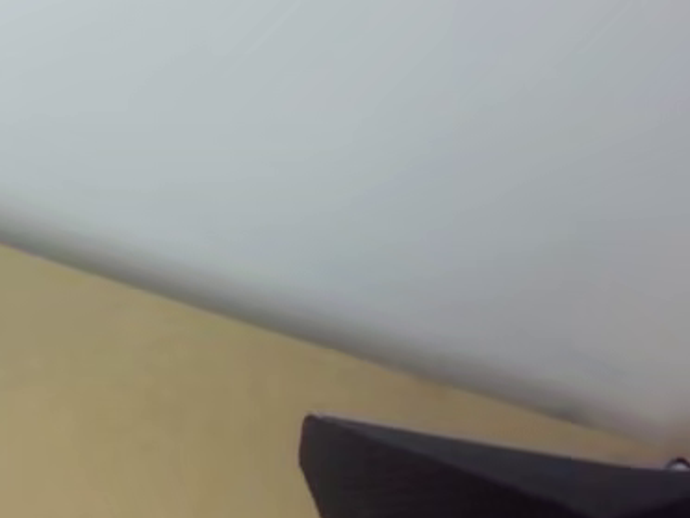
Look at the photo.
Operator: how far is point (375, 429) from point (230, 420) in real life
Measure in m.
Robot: 0.402
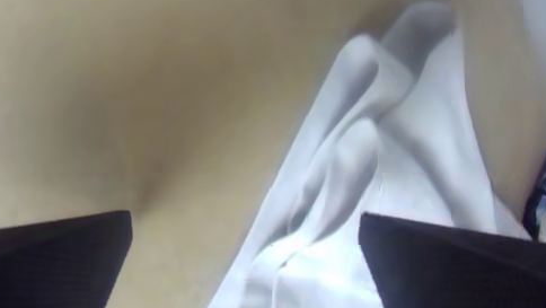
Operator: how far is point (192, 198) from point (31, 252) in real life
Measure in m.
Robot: 0.077
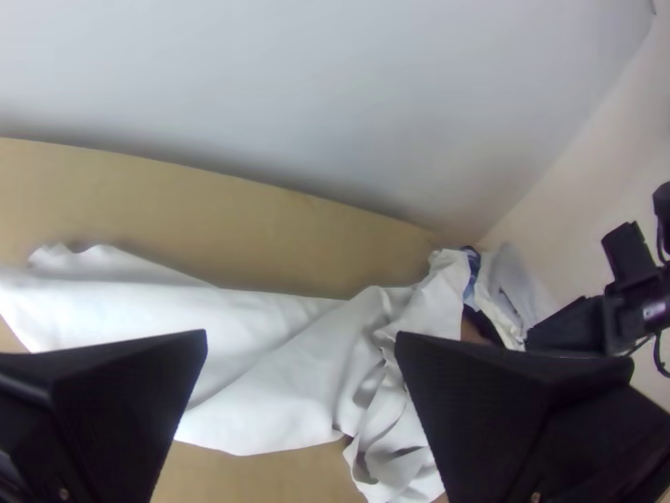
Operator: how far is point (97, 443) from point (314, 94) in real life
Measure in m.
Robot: 0.605
